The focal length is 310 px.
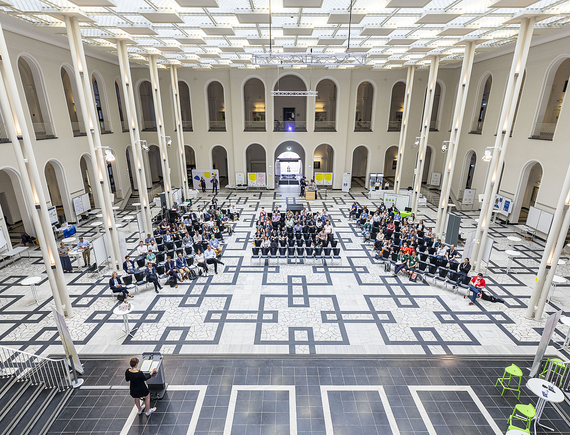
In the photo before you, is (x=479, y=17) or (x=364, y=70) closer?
(x=479, y=17)

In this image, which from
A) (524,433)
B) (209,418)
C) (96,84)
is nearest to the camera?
(524,433)

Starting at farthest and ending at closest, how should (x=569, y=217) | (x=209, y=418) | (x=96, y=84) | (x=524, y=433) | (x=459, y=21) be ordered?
(x=96, y=84) → (x=459, y=21) → (x=569, y=217) → (x=209, y=418) → (x=524, y=433)

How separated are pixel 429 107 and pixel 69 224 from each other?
21161mm

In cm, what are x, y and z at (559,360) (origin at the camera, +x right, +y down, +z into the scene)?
(611, 319, 681)

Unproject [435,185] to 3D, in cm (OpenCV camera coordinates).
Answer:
(1208, -258, 2455)

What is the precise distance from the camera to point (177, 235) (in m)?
14.0

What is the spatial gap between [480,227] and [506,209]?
7.46 metres

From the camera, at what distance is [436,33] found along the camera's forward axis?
11602 mm

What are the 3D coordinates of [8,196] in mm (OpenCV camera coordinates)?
(-16056, -1227, 17734)

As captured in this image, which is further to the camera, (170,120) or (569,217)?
(170,120)

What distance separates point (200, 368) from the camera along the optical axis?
7445 mm

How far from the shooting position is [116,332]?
8.70 meters

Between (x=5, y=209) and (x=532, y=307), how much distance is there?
2532 cm

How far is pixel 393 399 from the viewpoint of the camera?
6.64 meters

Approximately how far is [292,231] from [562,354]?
9.80 metres

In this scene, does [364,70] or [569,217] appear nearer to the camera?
[569,217]

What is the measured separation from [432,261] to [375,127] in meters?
15.9

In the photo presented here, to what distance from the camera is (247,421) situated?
614 centimetres

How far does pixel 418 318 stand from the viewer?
30.6 ft

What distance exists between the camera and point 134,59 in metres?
17.7

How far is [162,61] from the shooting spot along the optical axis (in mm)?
18141

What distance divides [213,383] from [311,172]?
2006 centimetres
